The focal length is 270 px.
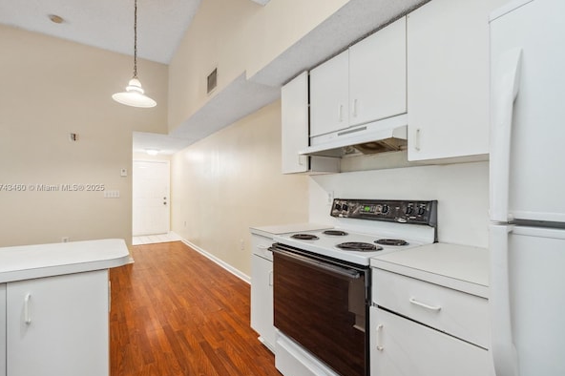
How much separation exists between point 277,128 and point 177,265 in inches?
115

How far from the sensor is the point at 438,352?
1.03 m

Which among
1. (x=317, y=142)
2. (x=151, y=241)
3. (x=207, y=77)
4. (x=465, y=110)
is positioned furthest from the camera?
(x=151, y=241)

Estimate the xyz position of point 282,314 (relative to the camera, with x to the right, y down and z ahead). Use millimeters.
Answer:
(6, 847, 1821)

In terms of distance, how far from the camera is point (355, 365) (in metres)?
1.31

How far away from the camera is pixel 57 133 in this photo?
13.7ft

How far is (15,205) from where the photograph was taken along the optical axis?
3.93m

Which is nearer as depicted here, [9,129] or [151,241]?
[9,129]

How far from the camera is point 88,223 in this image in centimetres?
437

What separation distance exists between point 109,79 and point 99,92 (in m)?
0.26

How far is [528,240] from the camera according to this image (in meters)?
0.64

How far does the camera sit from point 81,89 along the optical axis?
4.35 meters

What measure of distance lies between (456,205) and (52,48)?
5.62 meters

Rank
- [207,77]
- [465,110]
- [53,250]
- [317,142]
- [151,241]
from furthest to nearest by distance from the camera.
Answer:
[151,241]
[207,77]
[317,142]
[53,250]
[465,110]

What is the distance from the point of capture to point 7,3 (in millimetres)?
3415

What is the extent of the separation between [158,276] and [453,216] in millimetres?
3818

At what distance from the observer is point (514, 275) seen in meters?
0.66

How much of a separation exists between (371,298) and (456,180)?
84 centimetres

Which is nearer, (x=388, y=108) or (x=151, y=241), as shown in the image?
(x=388, y=108)

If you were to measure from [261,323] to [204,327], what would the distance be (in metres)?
0.62

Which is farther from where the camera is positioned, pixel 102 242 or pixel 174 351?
pixel 174 351

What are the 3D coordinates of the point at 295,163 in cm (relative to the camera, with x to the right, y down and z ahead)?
(11, -20, 222)

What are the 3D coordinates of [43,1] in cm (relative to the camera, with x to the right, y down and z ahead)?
(-290, -227, 335)
